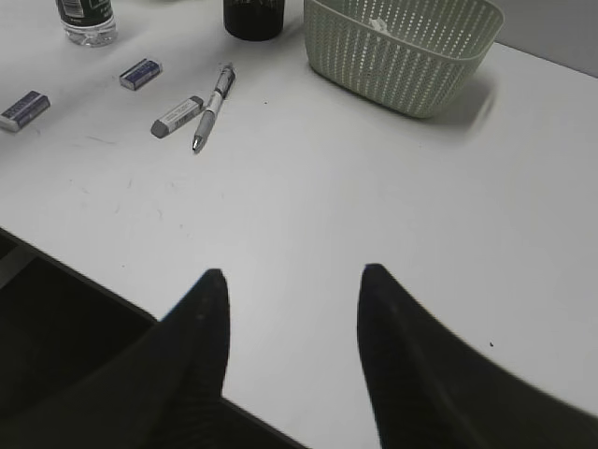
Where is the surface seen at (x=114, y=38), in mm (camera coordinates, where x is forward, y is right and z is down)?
(552, -223, -201)

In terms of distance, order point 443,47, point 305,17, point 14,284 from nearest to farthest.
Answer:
1. point 305,17
2. point 443,47
3. point 14,284

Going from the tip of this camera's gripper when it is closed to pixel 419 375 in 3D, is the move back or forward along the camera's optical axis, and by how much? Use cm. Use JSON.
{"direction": "back", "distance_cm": 4.7}

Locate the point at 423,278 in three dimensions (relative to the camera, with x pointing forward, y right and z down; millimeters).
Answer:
(385, 103, 59)

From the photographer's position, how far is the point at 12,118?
0.442m

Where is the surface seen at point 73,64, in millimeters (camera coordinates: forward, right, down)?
(518, -255, -160)

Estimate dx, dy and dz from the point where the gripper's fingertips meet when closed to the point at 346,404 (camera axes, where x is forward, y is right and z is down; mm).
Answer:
(197, 32, 110)

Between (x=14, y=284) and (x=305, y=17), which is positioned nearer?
(x=305, y=17)

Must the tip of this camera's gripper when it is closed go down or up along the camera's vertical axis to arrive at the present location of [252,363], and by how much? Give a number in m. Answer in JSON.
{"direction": "down", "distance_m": 0.086}

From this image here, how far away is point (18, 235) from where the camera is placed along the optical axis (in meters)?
0.378

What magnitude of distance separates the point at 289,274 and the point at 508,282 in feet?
0.611

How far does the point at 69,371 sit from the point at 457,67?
992 millimetres

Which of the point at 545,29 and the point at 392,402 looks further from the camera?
the point at 545,29

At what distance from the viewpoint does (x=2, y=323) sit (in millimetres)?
1052

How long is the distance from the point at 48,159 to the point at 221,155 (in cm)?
15.9

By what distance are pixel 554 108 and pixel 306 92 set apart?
0.971 feet

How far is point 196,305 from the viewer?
0.096 m

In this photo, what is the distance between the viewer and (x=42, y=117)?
0.462 m

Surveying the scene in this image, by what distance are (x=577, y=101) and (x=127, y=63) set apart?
21.16 inches

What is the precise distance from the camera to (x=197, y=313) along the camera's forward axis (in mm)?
93

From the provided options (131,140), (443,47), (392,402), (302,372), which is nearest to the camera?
(392,402)

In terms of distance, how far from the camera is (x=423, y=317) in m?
0.091

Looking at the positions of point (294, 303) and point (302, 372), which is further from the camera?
point (294, 303)

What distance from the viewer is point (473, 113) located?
0.531m

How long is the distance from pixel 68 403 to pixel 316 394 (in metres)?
0.278

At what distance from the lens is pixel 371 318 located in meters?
0.107

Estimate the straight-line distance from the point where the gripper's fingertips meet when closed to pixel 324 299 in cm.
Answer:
24.9
